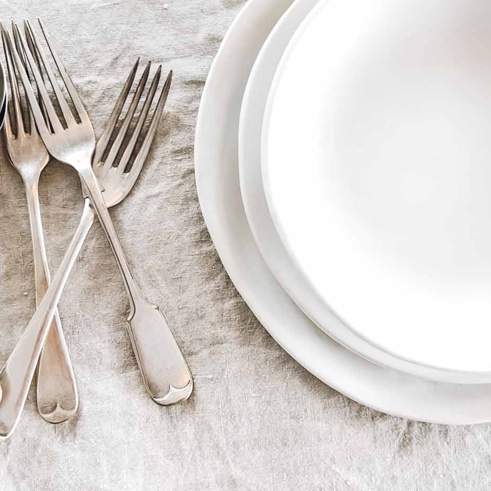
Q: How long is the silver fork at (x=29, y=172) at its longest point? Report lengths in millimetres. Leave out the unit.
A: 193
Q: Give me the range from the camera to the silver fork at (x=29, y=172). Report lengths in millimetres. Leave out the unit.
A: 419
